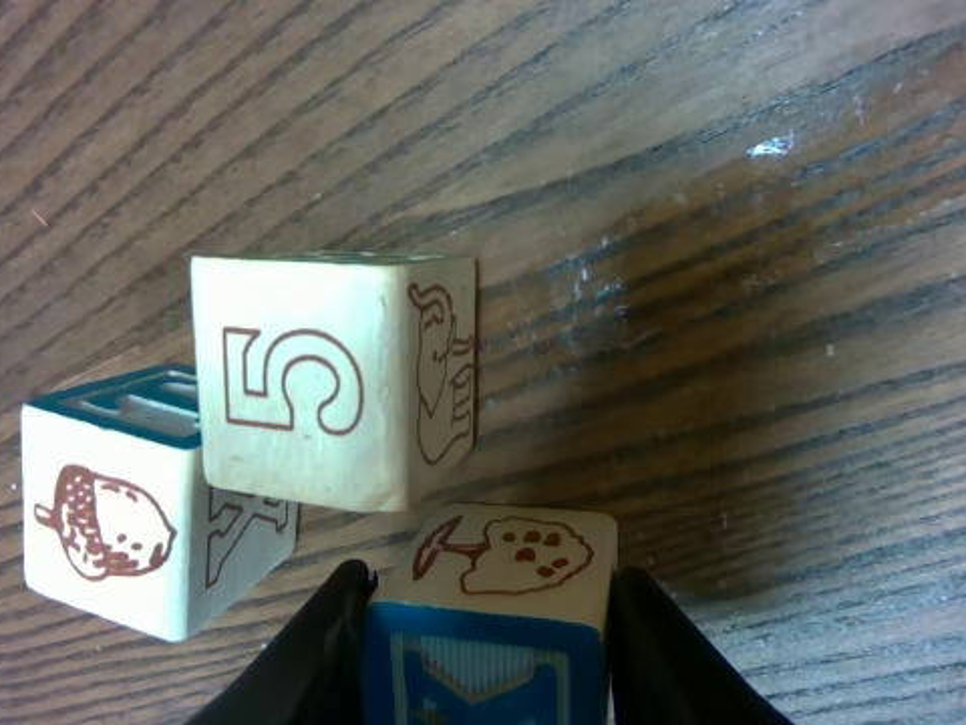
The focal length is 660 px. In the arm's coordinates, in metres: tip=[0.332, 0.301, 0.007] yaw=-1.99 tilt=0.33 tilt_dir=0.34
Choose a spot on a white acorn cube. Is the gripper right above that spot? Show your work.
White acorn cube: pixel (151, 544)
Spot straight below the gripper: (510, 599)
Offset right in the picture ≈ -0.049 m
Offset up in the picture ≈ 0.009 m
Picture right, in the arm's axes = (cos(yaw), sin(yaw)) = (cos(-1.99), sin(-1.99)) = (-0.407, -0.913)
Picture up, in the arm's axes = (-sin(yaw), cos(yaw)) = (0.913, -0.407)
Move = offset right · picture right + offset up · picture up = -0.049 · (-0.407, -0.913) + 0.009 · (0.913, -0.407) = (0.028, 0.041) m
Goal = tip + move = (0.332, 0.301) + (0.028, 0.041) = (0.360, 0.342) m
Distance to move = √(0.028² + 0.041²) = 0.050 m
Lined up (within 0.02 m)? 0.050 ≥ 0.02, so no
